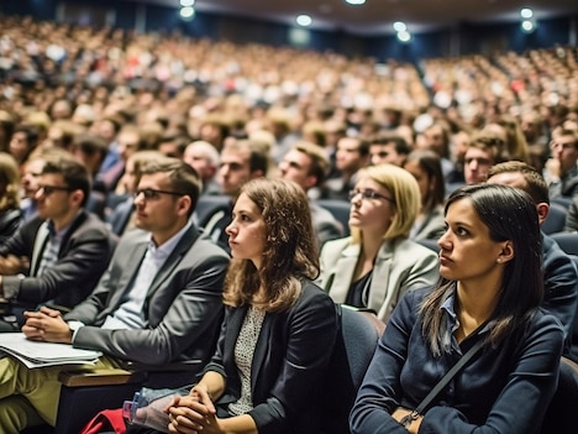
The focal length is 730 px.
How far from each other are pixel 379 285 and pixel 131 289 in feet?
3.03

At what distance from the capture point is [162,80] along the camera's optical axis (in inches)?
490

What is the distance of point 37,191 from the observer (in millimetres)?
3290

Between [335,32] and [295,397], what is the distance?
465cm

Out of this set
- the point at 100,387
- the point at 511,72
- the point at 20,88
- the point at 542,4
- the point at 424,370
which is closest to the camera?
the point at 424,370

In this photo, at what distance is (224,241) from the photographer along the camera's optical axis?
361 cm

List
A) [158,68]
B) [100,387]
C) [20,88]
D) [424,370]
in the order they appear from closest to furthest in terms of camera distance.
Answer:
1. [424,370]
2. [100,387]
3. [20,88]
4. [158,68]

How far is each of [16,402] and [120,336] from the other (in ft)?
1.27

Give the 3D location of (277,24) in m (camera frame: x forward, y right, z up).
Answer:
(8.68, -0.14, 2.28)

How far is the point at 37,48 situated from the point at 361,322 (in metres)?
10.8

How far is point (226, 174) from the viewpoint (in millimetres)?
4058

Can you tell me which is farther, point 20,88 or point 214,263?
point 20,88

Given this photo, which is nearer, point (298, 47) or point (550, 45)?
point (550, 45)

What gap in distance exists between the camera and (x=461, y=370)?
1.65 meters

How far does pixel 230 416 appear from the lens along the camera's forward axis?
2062mm

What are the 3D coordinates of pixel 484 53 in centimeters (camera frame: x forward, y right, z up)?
(455, 121, 100)

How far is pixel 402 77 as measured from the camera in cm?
773

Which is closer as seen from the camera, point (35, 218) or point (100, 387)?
point (100, 387)

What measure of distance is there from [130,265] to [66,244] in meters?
0.55

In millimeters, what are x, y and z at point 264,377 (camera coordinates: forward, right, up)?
(2011, -66, -440)

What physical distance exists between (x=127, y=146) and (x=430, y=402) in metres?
4.22

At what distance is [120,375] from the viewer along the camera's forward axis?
2190mm

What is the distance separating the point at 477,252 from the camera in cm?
169
